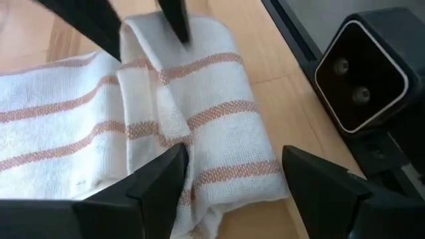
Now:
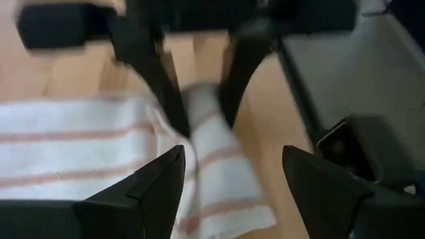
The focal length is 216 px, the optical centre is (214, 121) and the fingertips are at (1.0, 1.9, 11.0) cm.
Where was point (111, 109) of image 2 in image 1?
[70, 74]
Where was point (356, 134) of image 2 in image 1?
[369, 32]
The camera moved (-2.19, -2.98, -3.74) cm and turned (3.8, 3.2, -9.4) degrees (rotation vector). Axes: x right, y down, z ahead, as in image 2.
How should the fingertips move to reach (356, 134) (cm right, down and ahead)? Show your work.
Same point in image 1: (369, 32)
Lens distortion: small
Corrected for the turn = (369, 32) rotated by (-3.8, -3.2, 9.4) degrees = (359, 75)
Parallax in y = 75 - 134 = -59 px
Pixels from centre = 75 - 121 = -46 px
Depth = (focal length * move down - pixels from centre * move ahead) / parallax = (216 * (-2.98) - (-46) * (-3.74)) / (-59) = (-643.68 - 172.04) / (-59) = -815.72 / (-59) = 13.8 cm
Right of the camera = (x - centre x) * depth / focal length = (356 - 214) * 13.8 / 216 = 9.1 cm
Down from the camera = (y - centre y) * depth / focal length = (134 - 121) * 13.8 / 216 = 0.8 cm
Offset = (right, down, depth) - fingertips = (9.1, 0.8, 13.8) - (1.0, 1.9, 11.0) = (8.1, -1.1, 2.8) cm
Between the fingers? no
